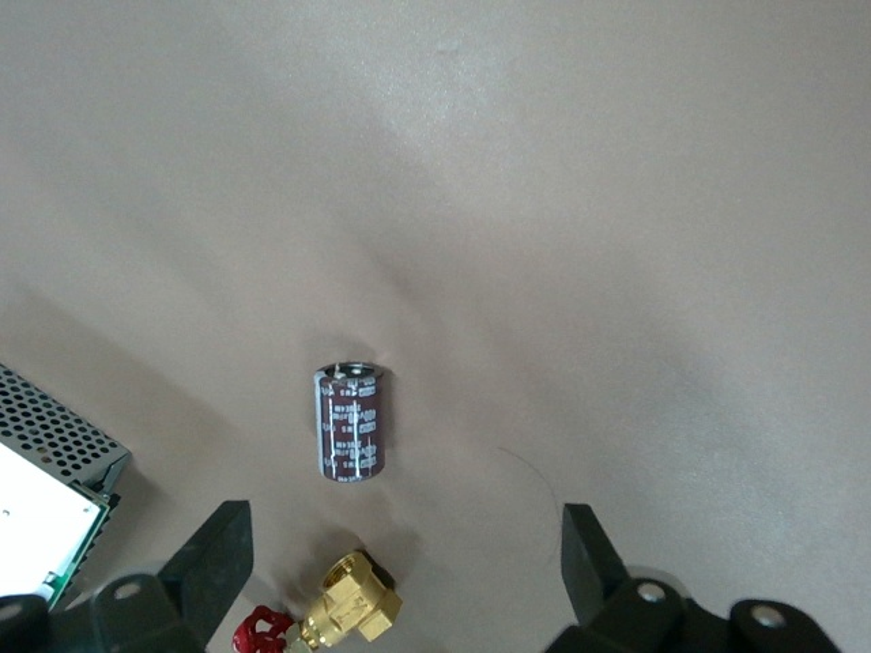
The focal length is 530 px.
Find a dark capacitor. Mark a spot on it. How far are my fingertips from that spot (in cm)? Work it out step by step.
Where the fingertips would meet: at (406, 531), depth ≈ 16.4 cm
Dark capacitor: at (350, 421), depth ≈ 22.1 cm
Forward = object depth − fingertip depth = 22.1 − 16.4 = 5.7 cm
Right of the fingertips ≈ -2.7 cm
Down from the fingertips ≈ -2.5 cm
Total distance = √(forward² + right² + down²) = √(5.7² + (-2.7)² + (-2.5)²) = 6.8 cm
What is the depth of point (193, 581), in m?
0.117
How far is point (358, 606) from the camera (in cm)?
24.8
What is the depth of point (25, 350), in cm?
26.1
